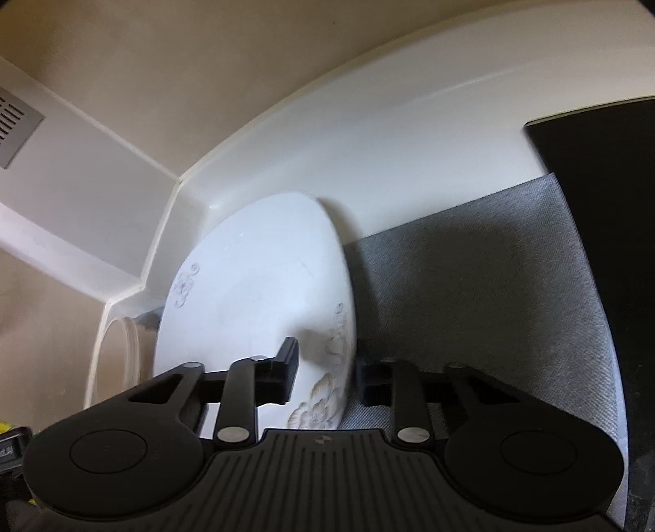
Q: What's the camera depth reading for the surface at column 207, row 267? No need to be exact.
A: Somewhere near 9 inches.
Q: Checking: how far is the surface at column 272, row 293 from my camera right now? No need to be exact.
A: About 7 inches.
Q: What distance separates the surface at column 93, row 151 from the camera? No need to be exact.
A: The camera is 9 inches from the surface at column 93, row 151.
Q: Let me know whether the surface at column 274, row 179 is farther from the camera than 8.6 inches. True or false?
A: True
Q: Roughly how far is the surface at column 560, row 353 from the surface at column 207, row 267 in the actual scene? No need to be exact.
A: Looks like 9 inches.
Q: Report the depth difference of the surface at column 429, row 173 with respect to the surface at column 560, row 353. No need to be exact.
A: I'd say 3 inches.
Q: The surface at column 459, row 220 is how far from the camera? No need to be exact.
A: The surface at column 459, row 220 sits about 6 inches away.
